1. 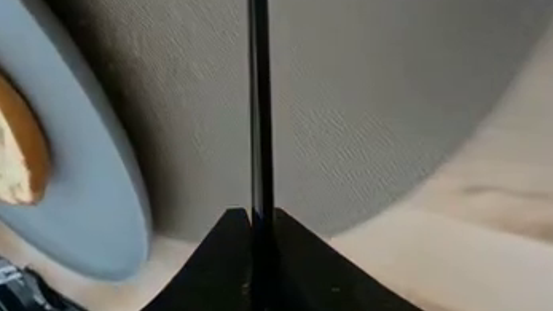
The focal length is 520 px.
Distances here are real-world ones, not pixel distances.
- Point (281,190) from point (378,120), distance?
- About 2.1 inches
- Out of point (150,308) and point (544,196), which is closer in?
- Point (150,308)
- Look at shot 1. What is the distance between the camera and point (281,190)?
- About 7.1 inches
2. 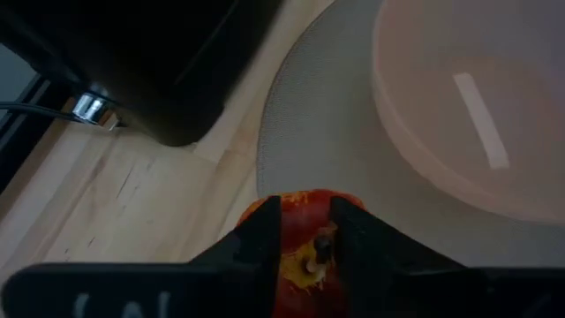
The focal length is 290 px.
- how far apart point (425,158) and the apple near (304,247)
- About 3.3 inches
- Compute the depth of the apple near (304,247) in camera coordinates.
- About 3.9 inches
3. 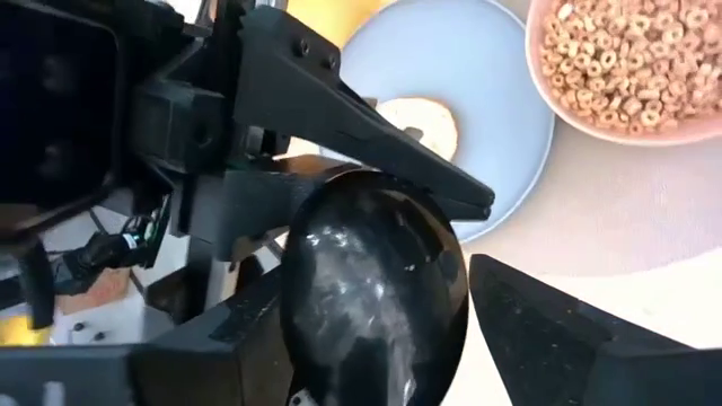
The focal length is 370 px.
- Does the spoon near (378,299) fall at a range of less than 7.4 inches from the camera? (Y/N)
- Y
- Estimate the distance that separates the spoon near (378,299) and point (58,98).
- About 3.7 inches
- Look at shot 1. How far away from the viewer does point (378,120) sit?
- About 5.5 inches
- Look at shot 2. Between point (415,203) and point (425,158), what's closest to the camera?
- Point (425,158)
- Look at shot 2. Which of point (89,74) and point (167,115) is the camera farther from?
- Point (167,115)
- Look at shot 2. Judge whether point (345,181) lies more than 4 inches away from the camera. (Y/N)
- Y
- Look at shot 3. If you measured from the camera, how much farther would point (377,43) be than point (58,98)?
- About 12.6 inches
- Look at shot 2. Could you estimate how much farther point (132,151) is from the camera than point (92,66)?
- About 3.4 inches
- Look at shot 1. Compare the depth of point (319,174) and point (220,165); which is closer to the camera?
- Point (319,174)
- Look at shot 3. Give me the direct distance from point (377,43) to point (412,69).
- About 2.0 inches
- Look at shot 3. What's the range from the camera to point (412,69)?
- About 15.7 inches
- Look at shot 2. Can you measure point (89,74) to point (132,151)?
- About 3.5 inches
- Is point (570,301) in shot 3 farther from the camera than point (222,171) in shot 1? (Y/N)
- N
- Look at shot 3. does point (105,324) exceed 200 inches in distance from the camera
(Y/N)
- N
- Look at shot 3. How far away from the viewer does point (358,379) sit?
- About 3.4 inches
